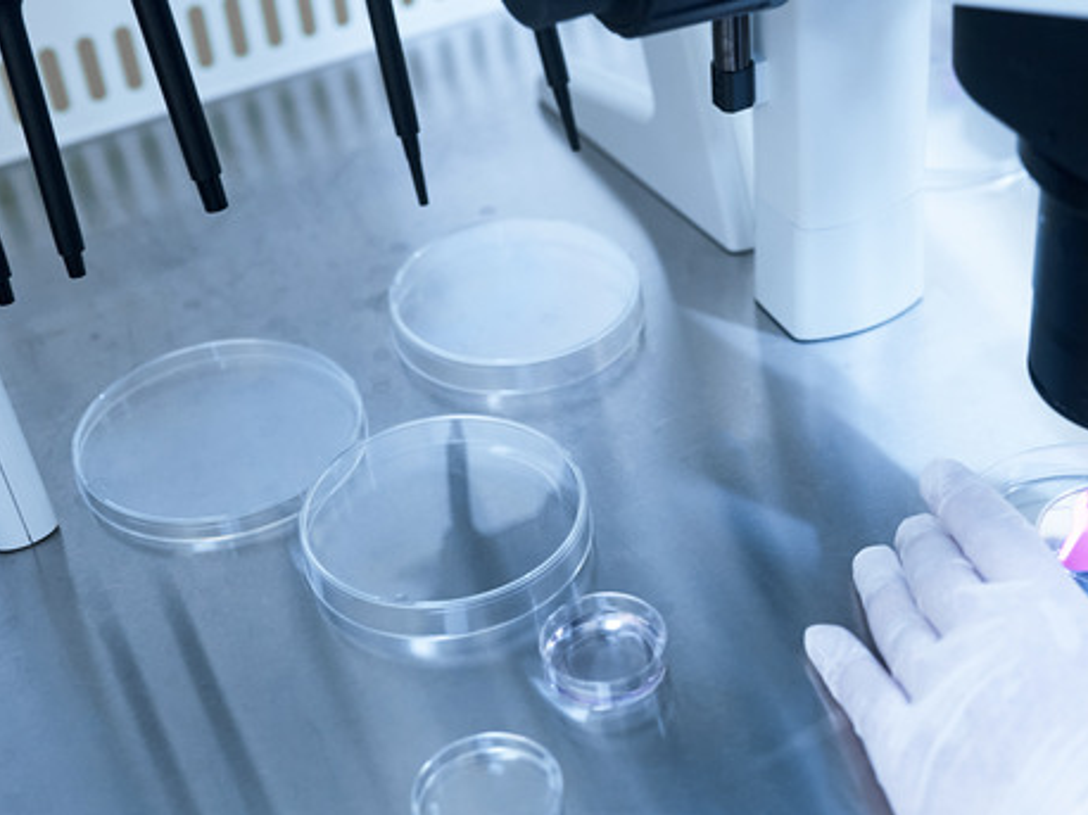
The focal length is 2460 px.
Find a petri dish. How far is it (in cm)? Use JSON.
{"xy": [445, 535], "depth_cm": 77.8}
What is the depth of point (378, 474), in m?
0.79
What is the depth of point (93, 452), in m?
0.80
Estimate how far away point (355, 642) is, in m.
0.74
